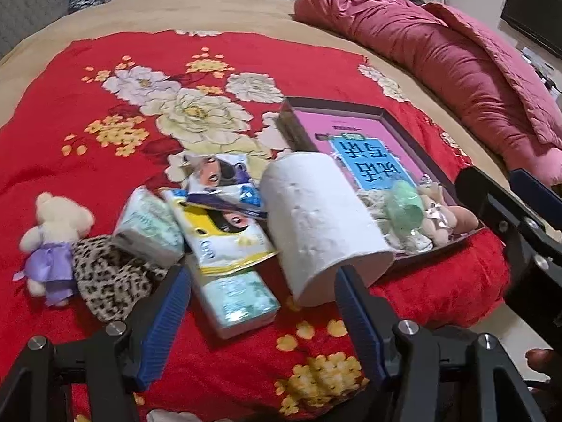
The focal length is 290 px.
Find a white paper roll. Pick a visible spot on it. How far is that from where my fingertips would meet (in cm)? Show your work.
Where the fingertips would meet: pixel (263, 270), depth: about 13.1 cm
White paper roll: pixel (320, 226), depth: about 22.0 cm
Forward = object depth - fingertip depth = 22.0 - 13.1 = 8.9 cm
Right of the fingertips: about 4.4 cm
Down from the fingertips: about -1.1 cm
Total distance = sqrt(forward^2 + right^2 + down^2) = sqrt(8.9^2 + 4.4^2 + (-1.1)^2) = 10.0 cm
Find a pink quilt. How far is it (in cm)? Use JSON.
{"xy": [479, 75], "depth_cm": 62.4}
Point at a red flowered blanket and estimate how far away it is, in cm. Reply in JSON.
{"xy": [109, 120], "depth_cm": 36.8}
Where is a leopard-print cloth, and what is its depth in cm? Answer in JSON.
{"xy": [111, 279], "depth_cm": 19.1}
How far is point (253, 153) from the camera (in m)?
0.370
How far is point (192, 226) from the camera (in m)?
0.237
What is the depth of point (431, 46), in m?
0.769
